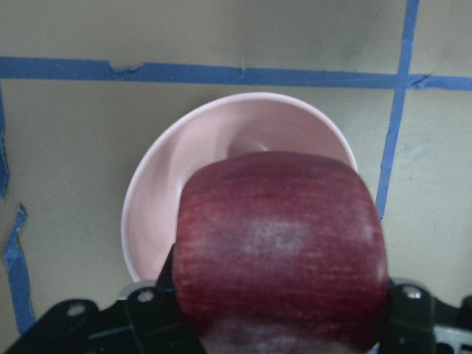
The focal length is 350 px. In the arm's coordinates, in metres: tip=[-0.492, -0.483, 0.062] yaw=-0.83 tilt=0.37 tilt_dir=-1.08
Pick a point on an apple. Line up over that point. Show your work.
Apple: at (279, 267)
Where the gripper would land: (266, 259)
Offset right in the picture ≈ -0.015 m (as if seen from straight overhead; perspective puts the point's pixel right of the landing spot)
Offset up in the picture ≈ 0.026 m (as if seen from straight overhead; perspective puts the point's pixel below the landing spot)
Picture right, in the arm's axes = (cos(yaw), sin(yaw)) = (cos(-0.83), sin(-0.83)) = (0.675, -0.738)
Picture up, in the arm's axes = (-sin(yaw), cos(yaw)) = (0.738, 0.675)
Move = offset right · picture right + offset up · picture up = -0.015 · (0.675, -0.738) + 0.026 · (0.738, 0.675) = (0.009, 0.029) m
Target = tip + move = (-0.492, -0.483) + (0.009, 0.029) = (-0.483, -0.454) m
Length of the move = √(0.009² + 0.029²) = 0.030 m
Lined up already (within 0.02 m)? 0.030 ≥ 0.02, so no
